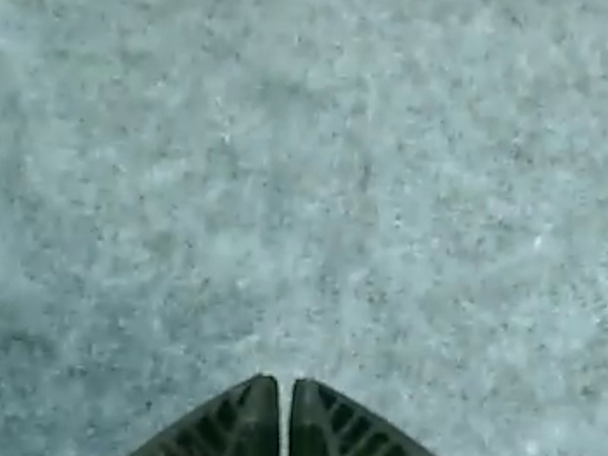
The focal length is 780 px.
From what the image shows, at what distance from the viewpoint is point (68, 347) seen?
164 mm

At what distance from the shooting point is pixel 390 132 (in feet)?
0.627

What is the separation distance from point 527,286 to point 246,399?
0.280ft

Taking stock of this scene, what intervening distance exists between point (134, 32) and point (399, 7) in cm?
6.8

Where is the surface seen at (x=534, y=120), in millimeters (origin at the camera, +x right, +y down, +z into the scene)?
(59, -27, 197)

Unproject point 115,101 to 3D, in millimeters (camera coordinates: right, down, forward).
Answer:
(-44, -29, 186)

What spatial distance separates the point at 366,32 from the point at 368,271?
0.211ft

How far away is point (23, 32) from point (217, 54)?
4.5 centimetres

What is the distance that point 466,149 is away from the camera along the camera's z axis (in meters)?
0.192

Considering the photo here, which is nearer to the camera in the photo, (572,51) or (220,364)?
(220,364)

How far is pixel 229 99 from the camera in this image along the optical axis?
0.189 meters

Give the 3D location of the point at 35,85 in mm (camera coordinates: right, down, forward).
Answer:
(-61, -33, 185)

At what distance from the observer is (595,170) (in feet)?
0.637

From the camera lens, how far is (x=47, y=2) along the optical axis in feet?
0.634

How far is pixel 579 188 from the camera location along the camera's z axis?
192 mm

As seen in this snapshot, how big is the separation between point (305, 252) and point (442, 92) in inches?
2.22

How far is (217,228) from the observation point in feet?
0.580

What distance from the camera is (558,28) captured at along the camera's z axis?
20.8 cm

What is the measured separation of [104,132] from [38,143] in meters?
0.014
